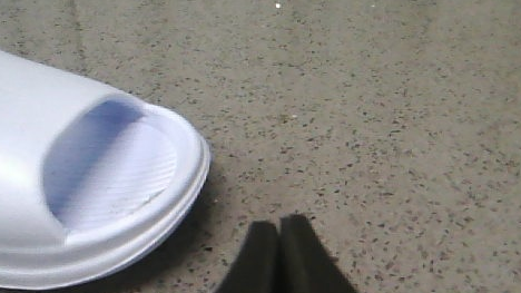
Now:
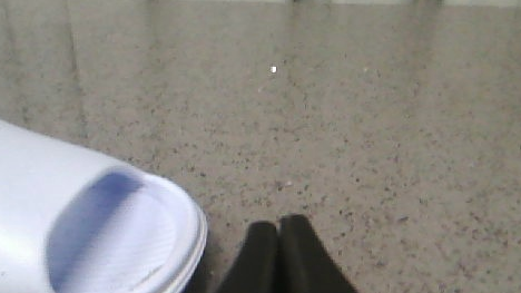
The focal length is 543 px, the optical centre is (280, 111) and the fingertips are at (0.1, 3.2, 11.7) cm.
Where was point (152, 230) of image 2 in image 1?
[153, 158]
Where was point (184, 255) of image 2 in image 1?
[186, 182]
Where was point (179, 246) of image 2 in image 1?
[181, 173]
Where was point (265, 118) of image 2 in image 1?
[269, 53]
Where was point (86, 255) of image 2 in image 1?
[85, 181]
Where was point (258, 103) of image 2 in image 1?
[262, 38]
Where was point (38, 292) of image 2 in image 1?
[35, 215]
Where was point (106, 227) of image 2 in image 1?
[105, 155]
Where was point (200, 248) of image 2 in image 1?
[203, 176]
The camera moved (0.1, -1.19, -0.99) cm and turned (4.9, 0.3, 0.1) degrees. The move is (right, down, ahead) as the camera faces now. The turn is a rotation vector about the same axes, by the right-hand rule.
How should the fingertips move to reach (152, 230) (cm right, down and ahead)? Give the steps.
Match in image 1: (153, 158)
Lens distortion: small
Corrected for the turn = (153, 158) rotated by (-4.9, -0.3, -0.1) degrees = (149, 206)
Parallax in y = 206 − 230 = -24 px
Pixels from centre = 206 − 111 = 95 px
Depth = (focal length × move down − pixels from centre × move ahead) / parallax = (543 × (-1.19) − 95 × (-0.99)) / (-24) = (-646.17 − (-94.05)) / (-24) = -552.12 / (-24) = 23.0 cm
Right of the camera = (x − centre x) × depth / focal length = (152 − 280) × 23.0 / 543 = -5.4 cm
Down from the camera = (y − centre y) × depth / focal length = (230 − 111) × 23.0 / 543 = 5.0 cm
Offset = (right, down, depth) − fingertips = (-5.4, 5.0, 23.0) − (0.1, 3.2, 11.7) = (-5.5, 1.8, 11.3) cm
If I closed now, would that point be between the fingertips? no
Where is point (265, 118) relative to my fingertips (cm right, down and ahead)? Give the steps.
Match in image 1: (269, 53)
Lens distortion: small
Corrected for the turn = (269, 53) rotated by (-4.9, -0.3, -0.1) degrees = (266, 100)
Parallax in y = 100 − 118 = -18 px
Pixels from centre = 100 − 111 = -11 px
Depth = (focal length × move down − pixels from centre × move ahead) / parallax = (543 × (-1.19) − (-11) × (-0.99)) / (-18) = (-646.17 − 10.89) / (-18) = -657.06 / (-18) = 36.5 cm
Right of the camera = (x − centre x) × depth / focal length = (265 − 280) × 36.5 / 543 = -1.0 cm
Down from the camera = (y − centre y) × depth / focal length = (118 − 111) × 36.5 / 543 = 0.5 cm
Offset = (right, down, depth) − fingertips = (-1.0, 0.5, 36.5) − (0.1, 3.2, 11.7) = (-1.1, -2.7, 24.8) cm
If I closed now, would that point be between the fingertips? no
